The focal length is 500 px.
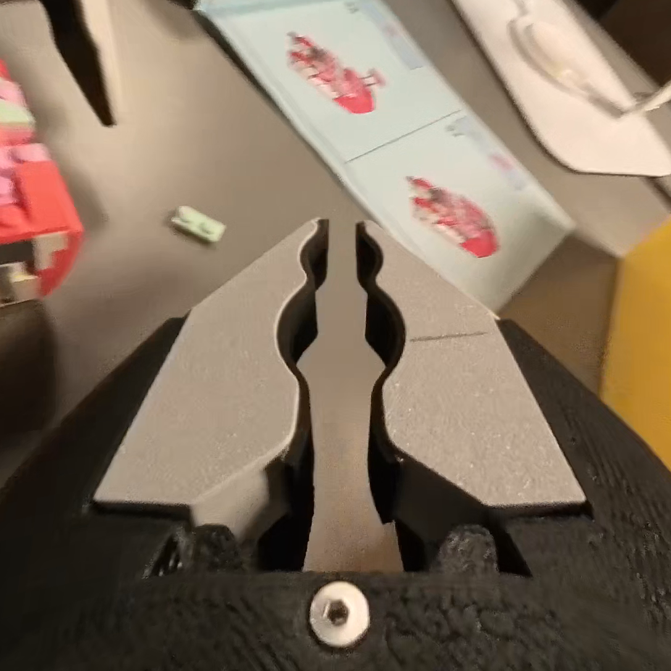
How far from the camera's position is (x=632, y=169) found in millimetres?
345

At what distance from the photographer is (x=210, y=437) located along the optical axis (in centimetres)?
7.6

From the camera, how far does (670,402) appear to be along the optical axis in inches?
7.26

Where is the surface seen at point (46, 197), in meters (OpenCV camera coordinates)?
(-0.067, -0.033, 0.114)

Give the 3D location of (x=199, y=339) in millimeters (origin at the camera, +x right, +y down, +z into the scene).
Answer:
(-25, 0, 93)

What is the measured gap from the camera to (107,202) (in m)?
0.163

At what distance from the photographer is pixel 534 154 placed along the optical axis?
0.984 feet

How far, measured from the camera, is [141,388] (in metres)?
0.084

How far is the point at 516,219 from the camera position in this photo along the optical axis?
26.0 cm

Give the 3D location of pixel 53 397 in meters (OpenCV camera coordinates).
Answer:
(-0.075, 0.015, 0.137)

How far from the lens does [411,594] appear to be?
0.056m

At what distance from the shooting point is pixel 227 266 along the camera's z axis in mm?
174
